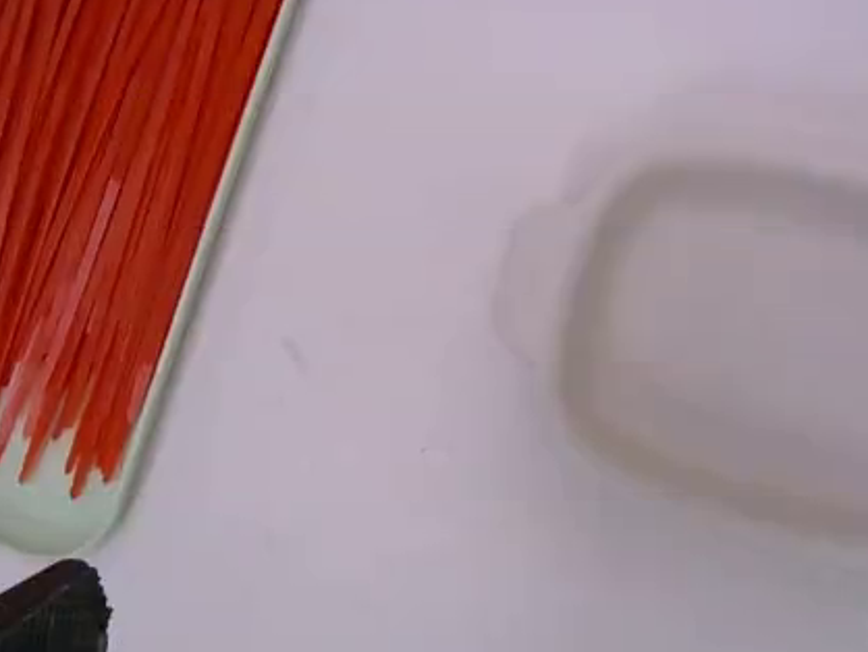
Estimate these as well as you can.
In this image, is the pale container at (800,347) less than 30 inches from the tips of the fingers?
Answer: Yes
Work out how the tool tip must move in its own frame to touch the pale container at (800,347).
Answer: Right 5.0 inches, down 3.6 inches and forward 9.0 inches
